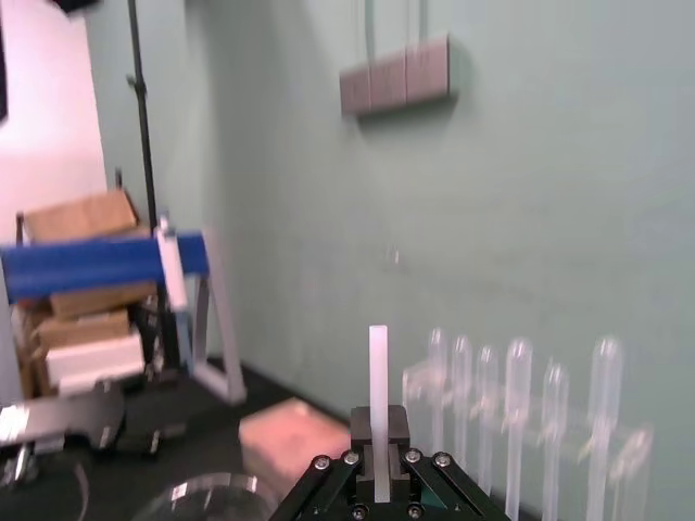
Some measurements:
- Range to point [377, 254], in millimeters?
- Around 910mm.
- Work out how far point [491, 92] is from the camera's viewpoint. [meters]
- 0.677m.
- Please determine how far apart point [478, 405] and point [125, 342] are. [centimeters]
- roughly 162.9cm
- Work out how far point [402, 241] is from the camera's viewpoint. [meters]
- Somewhere near 0.856m.
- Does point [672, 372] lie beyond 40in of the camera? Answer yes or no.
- no
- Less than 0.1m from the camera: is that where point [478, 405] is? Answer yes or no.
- no
